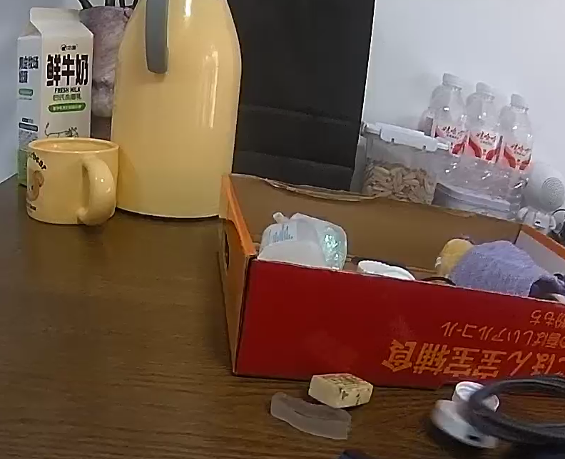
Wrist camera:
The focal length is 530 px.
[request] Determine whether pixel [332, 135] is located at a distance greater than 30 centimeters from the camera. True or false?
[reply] true
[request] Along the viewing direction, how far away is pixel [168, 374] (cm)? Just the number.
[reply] 28.4
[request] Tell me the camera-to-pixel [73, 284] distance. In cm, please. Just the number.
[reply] 37.8
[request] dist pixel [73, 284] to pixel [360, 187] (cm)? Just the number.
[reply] 47.2
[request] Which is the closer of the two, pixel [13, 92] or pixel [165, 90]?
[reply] pixel [165, 90]
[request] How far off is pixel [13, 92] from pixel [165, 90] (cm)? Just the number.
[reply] 37.3
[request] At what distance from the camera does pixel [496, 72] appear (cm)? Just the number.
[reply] 81.6
